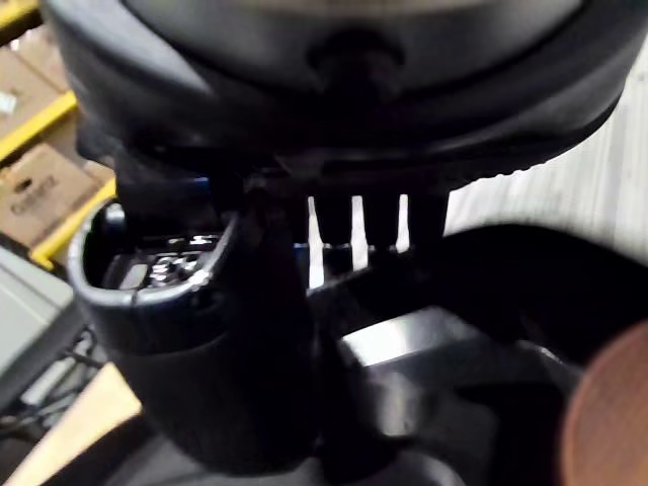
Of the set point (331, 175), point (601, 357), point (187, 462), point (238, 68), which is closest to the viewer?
point (238, 68)

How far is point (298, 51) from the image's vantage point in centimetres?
4.4

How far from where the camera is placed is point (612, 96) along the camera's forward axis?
0.215 feet

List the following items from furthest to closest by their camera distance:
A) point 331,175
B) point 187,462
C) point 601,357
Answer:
1. point 187,462
2. point 601,357
3. point 331,175

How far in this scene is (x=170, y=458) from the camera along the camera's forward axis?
12.9 centimetres

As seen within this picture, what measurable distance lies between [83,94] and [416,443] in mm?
116

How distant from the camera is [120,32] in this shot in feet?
0.14

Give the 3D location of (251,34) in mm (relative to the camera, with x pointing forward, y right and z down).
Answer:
(42, -11, -29)

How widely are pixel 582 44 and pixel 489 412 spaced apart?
96mm

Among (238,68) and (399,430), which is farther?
(399,430)

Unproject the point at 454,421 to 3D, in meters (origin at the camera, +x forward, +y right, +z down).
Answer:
(0.095, 0.038, 0.054)

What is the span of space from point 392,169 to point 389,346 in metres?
0.07

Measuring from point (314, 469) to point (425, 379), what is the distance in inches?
1.75

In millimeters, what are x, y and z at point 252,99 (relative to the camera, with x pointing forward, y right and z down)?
(47, -12, -23)

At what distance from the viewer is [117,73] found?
0.04 m

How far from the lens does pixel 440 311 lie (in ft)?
0.36

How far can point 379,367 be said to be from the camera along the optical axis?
109 mm

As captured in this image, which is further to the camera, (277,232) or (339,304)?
(339,304)

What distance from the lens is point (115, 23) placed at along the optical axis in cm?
4.2

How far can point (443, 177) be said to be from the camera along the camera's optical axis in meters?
0.07

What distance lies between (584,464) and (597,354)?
0.108 feet

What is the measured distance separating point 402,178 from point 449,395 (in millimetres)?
74

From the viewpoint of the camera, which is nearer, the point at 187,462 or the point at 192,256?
the point at 192,256
